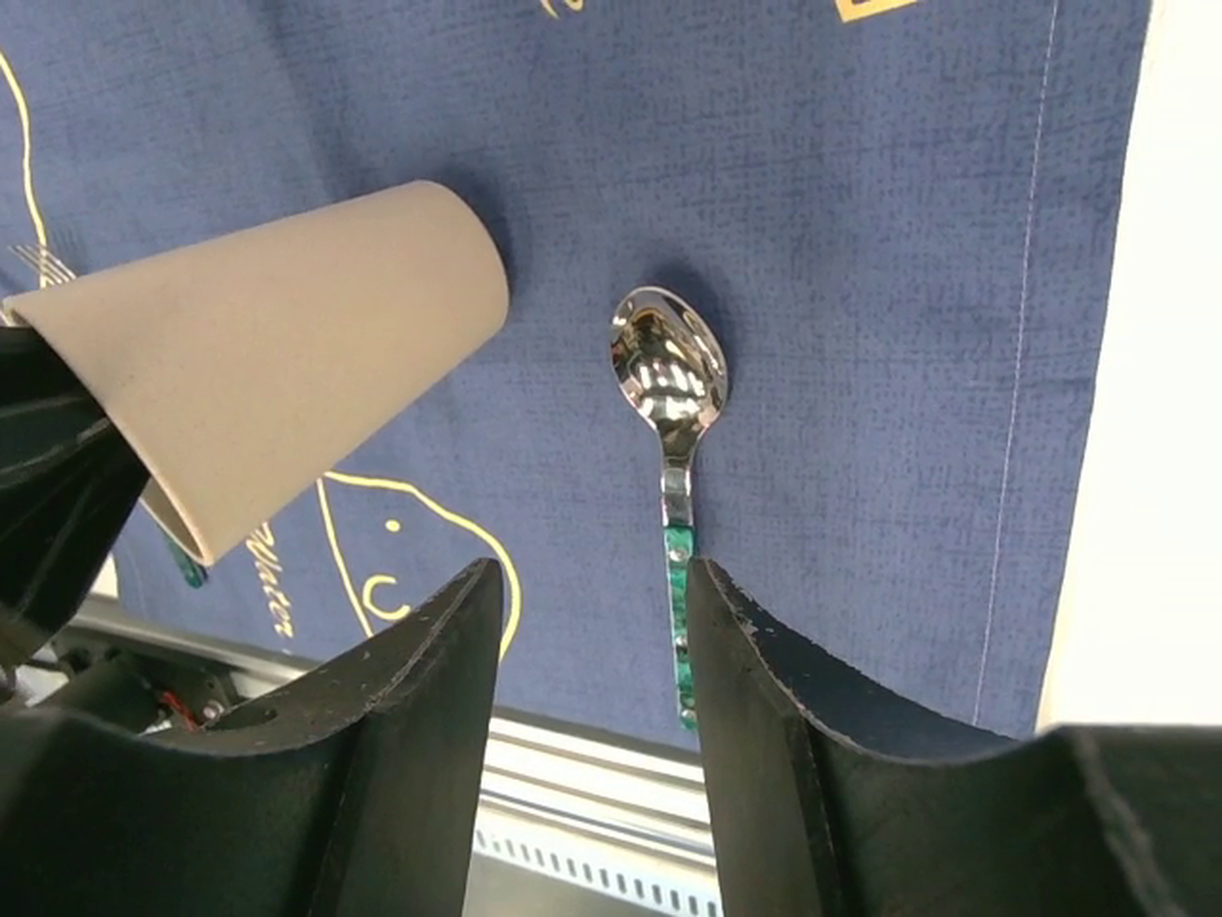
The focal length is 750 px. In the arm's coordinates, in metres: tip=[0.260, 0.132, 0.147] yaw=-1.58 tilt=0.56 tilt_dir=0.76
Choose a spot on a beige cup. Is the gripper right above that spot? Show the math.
Beige cup: pixel (249, 354)
Spot straight below the gripper: (751, 362)
Gap right in the image ≈ -0.104 m
Gap up in the image ≈ 0.023 m
Image right, in the arm's axes = (cos(yaw), sin(yaw)) = (cos(-1.58), sin(-1.58)) = (-0.009, -1.000)
Image up, in the arm's axes = (-sin(yaw), cos(yaw)) = (1.000, -0.009)
Move = gap right · image right + gap up · image up = -0.104 · (-0.009, -1.000) + 0.023 · (1.000, -0.009) = (0.024, 0.104) m
Target = tip + move = (0.260, 0.132) + (0.024, 0.104) = (0.284, 0.236) m
Distance to move = √(0.024² + 0.104²) = 0.107 m
Lined up (within 0.02 m)? 0.107 ≥ 0.02, so no
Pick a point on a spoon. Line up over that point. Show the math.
Spoon: pixel (669, 362)
Spot straight below the gripper: (751, 362)
Gap right in the image ≈ -0.023 m
Gap up in the image ≈ 0.003 m
Image right, in the arm's axes = (cos(yaw), sin(yaw)) = (cos(-1.58), sin(-1.58)) = (-0.009, -1.000)
Image up, in the arm's axes = (-sin(yaw), cos(yaw)) = (1.000, -0.009)
Move = gap right · image right + gap up · image up = -0.023 · (-0.009, -1.000) + 0.003 · (1.000, -0.009) = (0.003, 0.023) m
Target = tip + move = (0.260, 0.132) + (0.003, 0.023) = (0.263, 0.155) m
Distance to move = √(0.003² + 0.023²) = 0.023 m
Lined up before the move (within 0.02 m)? 0.023 ≥ 0.02, so no
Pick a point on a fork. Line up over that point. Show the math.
Fork: pixel (41, 258)
Spot straight below the gripper: (751, 362)
Gap right in the image ≈ -0.373 m
Gap up in the image ≈ 0.000 m
Image right, in the arm's axes = (cos(yaw), sin(yaw)) = (cos(-1.58), sin(-1.58)) = (-0.009, -1.000)
Image up, in the arm's axes = (-sin(yaw), cos(yaw)) = (1.000, -0.009)
Move = gap right · image right + gap up · image up = -0.373 · (-0.009, -1.000) + 0.000 · (1.000, -0.009) = (0.003, 0.373) m
Target = tip + move = (0.260, 0.132) + (0.003, 0.373) = (0.263, 0.505) m
Distance to move = √(0.003² + 0.373²) = 0.373 m
Lined up before the move (within 0.02 m)? 0.373 ≥ 0.02, so no
